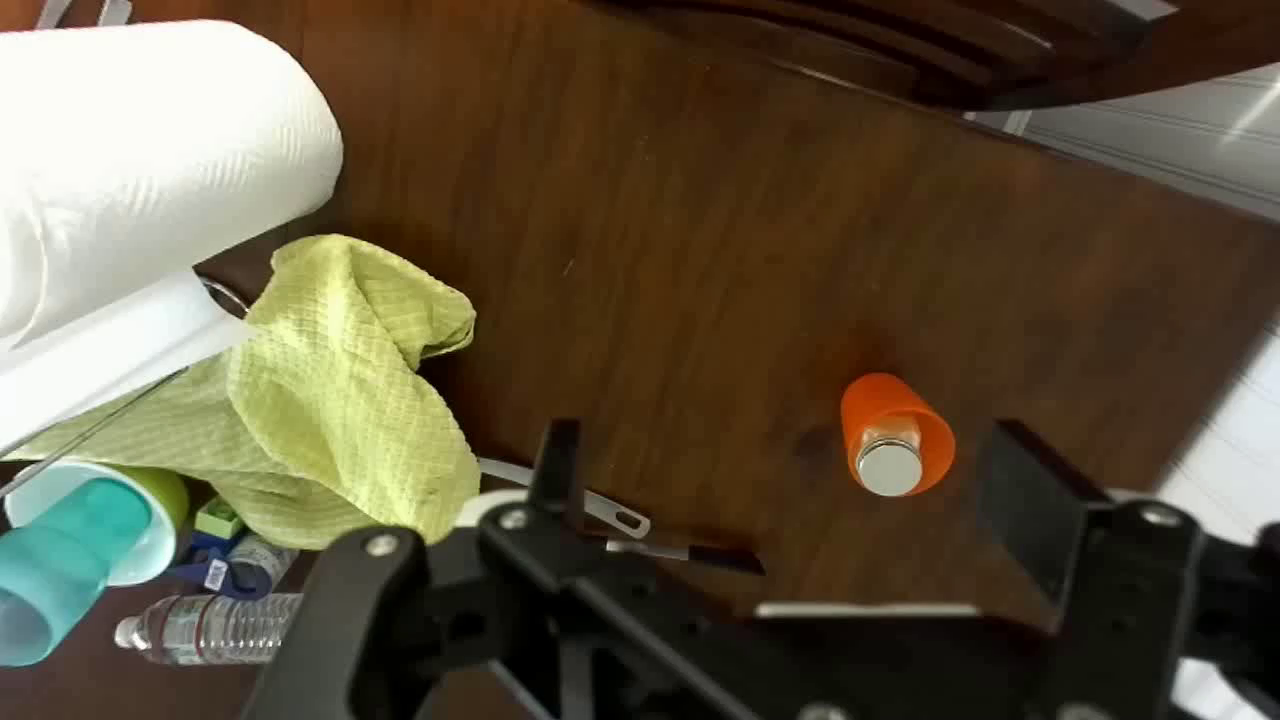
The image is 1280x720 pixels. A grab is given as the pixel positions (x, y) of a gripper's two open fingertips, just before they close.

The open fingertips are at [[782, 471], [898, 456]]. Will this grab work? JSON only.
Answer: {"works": false, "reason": "finger_hits_object"}

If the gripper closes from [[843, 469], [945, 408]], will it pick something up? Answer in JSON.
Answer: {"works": true}

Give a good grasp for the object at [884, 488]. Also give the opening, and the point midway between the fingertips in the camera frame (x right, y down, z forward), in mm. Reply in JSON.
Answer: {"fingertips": [[841, 469], [953, 417]], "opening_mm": 90, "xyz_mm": [189, 60, 556]}

